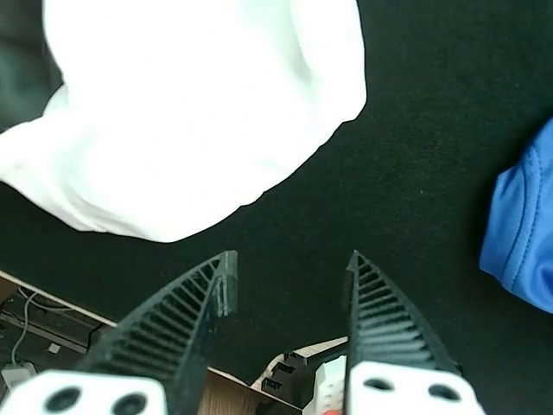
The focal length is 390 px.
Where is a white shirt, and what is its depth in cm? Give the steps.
Position in the image: (191, 113)
Endpoints: (32, 121), (346, 121)
Span in pixels = 346 - 32 = 314 px
Real span ≈ 15.7 cm
Depth = focal length * real span / span in pixels = 390 * 15.7 / 314 = 19.5 cm
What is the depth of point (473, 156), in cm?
22.1
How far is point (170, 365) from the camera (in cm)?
8.4
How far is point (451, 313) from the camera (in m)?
0.272
